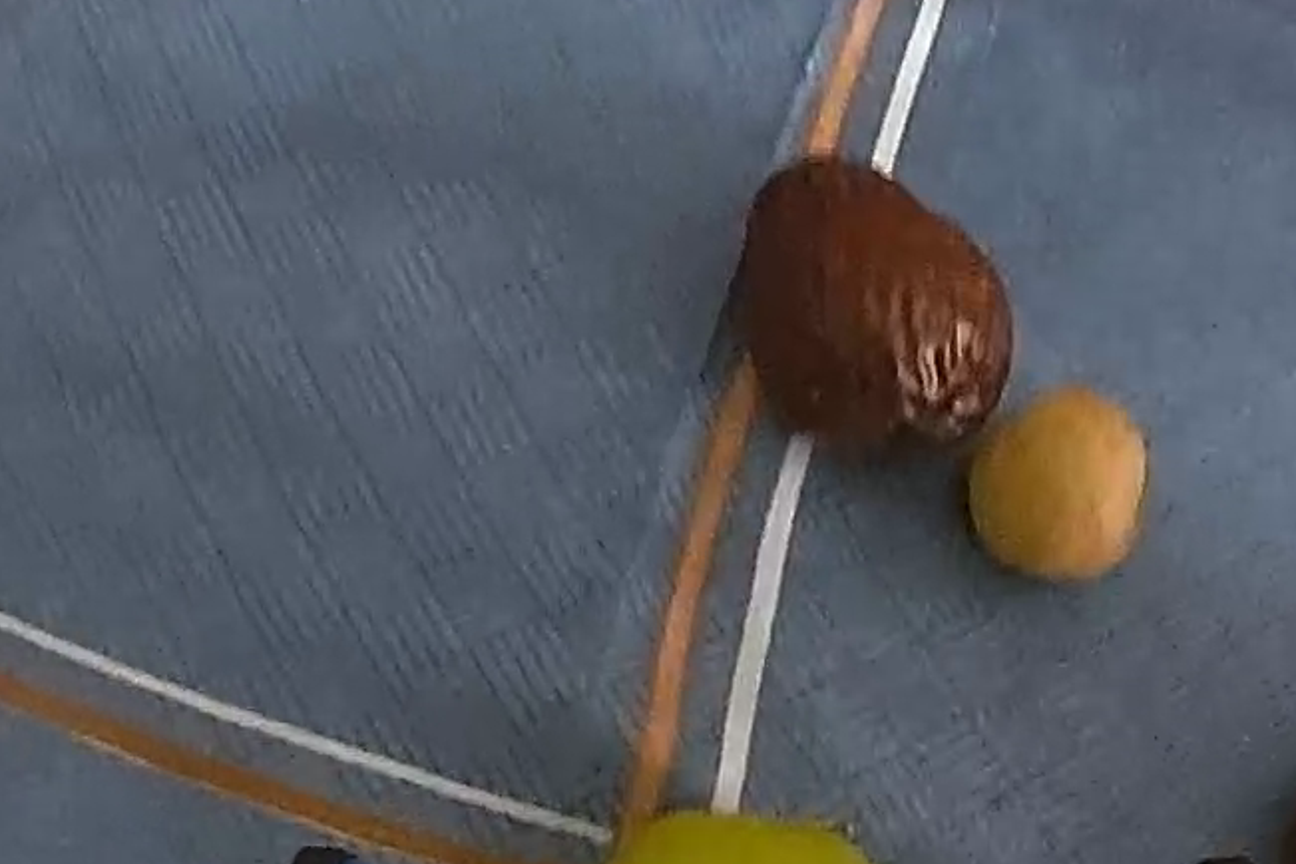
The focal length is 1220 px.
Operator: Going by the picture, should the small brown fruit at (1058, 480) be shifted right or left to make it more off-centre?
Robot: right
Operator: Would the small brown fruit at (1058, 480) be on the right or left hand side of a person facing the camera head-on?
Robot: left
